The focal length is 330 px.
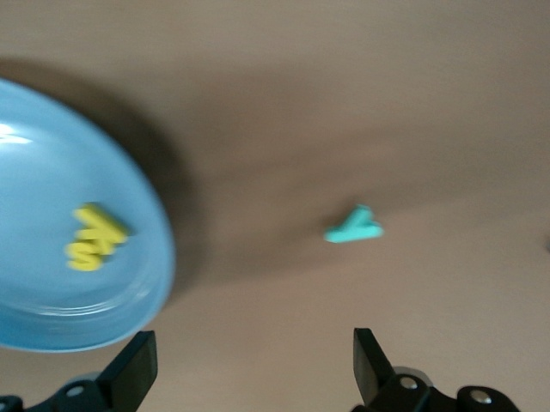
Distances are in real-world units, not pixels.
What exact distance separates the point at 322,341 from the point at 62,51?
27.1 cm

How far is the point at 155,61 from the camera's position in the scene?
176 millimetres

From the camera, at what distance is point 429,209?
223mm

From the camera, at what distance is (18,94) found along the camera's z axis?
16.4 cm

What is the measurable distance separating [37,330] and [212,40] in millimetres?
248

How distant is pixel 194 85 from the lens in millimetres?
183

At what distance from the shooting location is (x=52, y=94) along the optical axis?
183 millimetres

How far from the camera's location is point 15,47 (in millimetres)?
171

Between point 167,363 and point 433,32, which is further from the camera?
point 167,363

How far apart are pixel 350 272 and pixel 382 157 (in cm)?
9.1

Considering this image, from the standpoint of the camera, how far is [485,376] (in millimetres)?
311

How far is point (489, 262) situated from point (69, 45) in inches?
11.93

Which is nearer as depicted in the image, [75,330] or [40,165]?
[40,165]

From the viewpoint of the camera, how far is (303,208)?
0.221 m

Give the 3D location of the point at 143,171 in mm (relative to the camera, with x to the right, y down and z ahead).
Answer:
(-84, -24, 206)

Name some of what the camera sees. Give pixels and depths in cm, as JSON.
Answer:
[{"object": "blue plate", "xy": [51, 172], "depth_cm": 20.1}]

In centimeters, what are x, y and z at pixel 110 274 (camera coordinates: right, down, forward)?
(-12.0, 4.6, 23.8)

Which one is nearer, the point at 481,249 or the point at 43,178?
the point at 43,178
